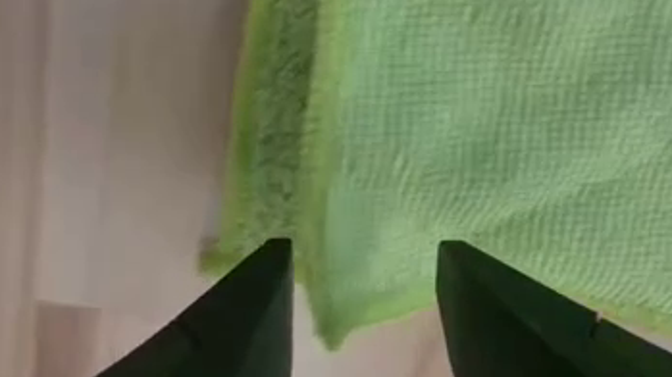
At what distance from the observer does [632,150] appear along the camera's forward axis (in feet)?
0.42

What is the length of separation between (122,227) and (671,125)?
0.11m

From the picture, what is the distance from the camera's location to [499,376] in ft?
0.28

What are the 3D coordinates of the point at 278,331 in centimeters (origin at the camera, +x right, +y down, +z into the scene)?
(-0.7, 1.8, 8.1)

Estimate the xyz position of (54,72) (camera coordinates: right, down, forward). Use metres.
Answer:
(-0.053, -0.022, 0.115)

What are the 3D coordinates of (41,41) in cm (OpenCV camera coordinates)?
(-5.4, -2.7, 11.3)

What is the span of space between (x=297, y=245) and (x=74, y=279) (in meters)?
0.05

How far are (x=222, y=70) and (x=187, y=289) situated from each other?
0.05 m

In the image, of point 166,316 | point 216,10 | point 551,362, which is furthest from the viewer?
point 166,316

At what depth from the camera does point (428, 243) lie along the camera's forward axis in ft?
0.44

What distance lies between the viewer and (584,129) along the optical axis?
12.5 cm

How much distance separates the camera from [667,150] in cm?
12.8

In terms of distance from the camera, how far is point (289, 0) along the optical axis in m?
0.11

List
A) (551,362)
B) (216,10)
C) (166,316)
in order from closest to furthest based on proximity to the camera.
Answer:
(551,362) → (216,10) → (166,316)

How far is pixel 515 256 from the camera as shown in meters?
0.14

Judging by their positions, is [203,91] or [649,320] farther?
[649,320]

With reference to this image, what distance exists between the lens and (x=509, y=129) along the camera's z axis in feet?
0.41

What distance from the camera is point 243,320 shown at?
74mm

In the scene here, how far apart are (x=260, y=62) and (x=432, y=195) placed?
0.144 ft

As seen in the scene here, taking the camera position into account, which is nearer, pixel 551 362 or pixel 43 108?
pixel 551 362

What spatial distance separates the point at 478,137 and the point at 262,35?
47 millimetres
